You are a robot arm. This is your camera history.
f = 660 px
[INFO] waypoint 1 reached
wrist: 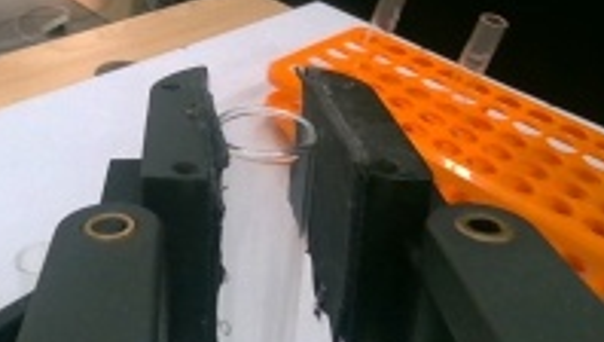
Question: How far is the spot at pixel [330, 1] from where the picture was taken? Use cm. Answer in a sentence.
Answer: The distance between the camera and the spot at pixel [330, 1] comes out to 143.3 cm.

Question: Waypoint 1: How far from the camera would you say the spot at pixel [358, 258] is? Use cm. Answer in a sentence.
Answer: The z-distance from the camera to the spot at pixel [358, 258] is 8.5 cm.

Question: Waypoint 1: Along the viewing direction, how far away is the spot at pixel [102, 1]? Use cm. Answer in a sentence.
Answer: The image puts the spot at pixel [102, 1] at a depth of 199.4 cm.

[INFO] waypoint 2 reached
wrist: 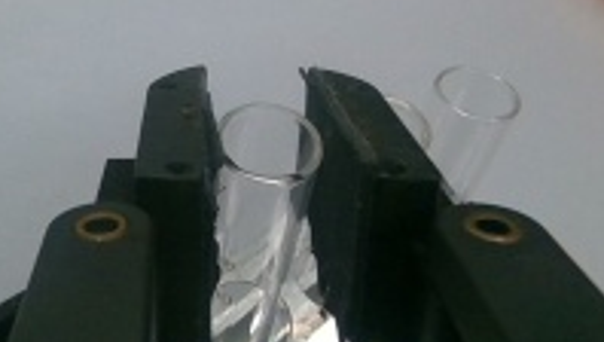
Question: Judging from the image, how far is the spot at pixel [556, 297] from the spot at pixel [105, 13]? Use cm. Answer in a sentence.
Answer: Between the spot at pixel [556, 297] and the spot at pixel [105, 13], the distance is 24.6 cm.

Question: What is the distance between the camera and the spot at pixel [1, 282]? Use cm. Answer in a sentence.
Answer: In camera coordinates, the spot at pixel [1, 282] has a depth of 19.1 cm.

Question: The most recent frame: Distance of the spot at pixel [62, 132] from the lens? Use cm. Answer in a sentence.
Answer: The spot at pixel [62, 132] has a depth from the camera of 23.0 cm.

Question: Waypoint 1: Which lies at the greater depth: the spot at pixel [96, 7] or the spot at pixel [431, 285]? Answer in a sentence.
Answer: Seen from the camera, of the spot at pixel [96, 7] and the spot at pixel [431, 285] the further one is the spot at pixel [96, 7].

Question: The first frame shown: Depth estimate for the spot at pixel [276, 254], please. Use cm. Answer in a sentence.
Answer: From the lens, the spot at pixel [276, 254] is about 9.6 cm away.

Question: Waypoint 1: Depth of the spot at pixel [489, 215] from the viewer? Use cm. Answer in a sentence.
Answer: The spot at pixel [489, 215] lies at roughly 8.2 cm from the camera.

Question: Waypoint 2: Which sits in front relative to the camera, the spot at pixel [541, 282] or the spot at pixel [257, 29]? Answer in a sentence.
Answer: Between the spot at pixel [541, 282] and the spot at pixel [257, 29], the one closer to the camera is the spot at pixel [541, 282].

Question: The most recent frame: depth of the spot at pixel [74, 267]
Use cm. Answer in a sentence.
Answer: Looking through the camera, the spot at pixel [74, 267] is about 6.5 cm away.

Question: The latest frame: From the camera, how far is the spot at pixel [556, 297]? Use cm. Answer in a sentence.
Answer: The spot at pixel [556, 297] is at a depth of 6.8 cm.

